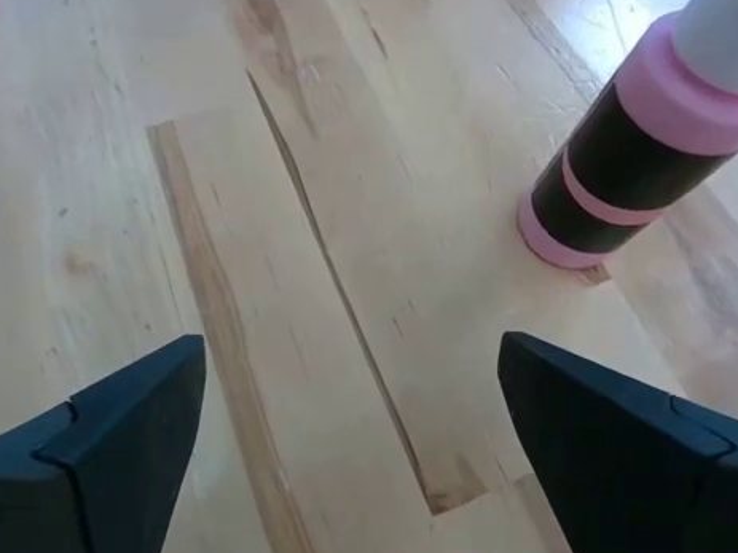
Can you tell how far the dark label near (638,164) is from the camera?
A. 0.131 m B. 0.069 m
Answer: A. 0.131 m
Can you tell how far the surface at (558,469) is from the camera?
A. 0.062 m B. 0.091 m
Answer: B. 0.091 m
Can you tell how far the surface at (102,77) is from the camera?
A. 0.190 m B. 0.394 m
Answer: A. 0.190 m
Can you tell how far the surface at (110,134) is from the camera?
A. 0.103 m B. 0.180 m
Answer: B. 0.180 m
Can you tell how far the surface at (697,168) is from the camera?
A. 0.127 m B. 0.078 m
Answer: A. 0.127 m
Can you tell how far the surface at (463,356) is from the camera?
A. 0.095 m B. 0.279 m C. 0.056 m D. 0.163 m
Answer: D. 0.163 m
